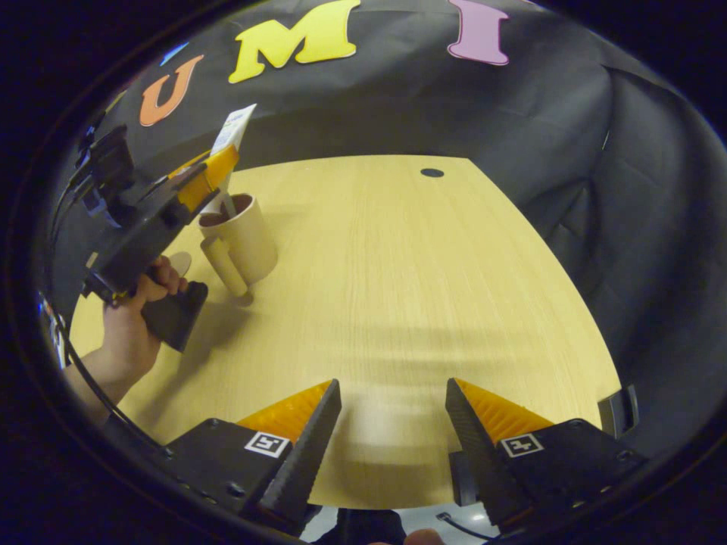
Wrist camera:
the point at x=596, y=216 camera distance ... 16.4 in
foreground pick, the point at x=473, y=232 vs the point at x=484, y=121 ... the point at x=473, y=232
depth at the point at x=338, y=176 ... 19.4 in
